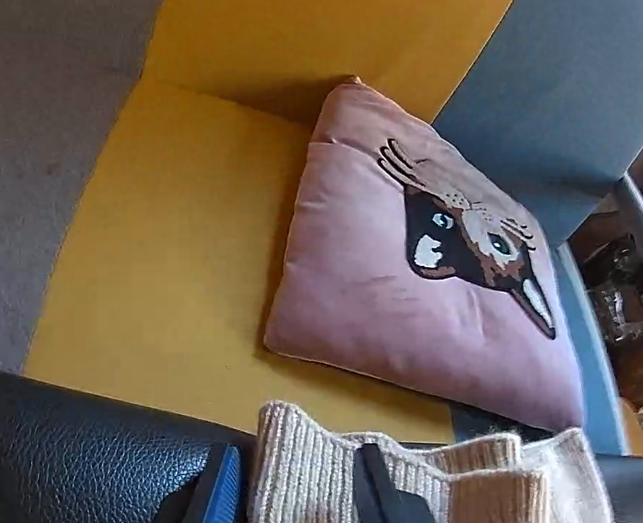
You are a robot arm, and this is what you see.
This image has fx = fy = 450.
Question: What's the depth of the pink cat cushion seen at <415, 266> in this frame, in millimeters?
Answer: 387 mm.

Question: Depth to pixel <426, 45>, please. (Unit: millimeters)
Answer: 473 mm.

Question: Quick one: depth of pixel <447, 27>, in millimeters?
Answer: 456 mm.

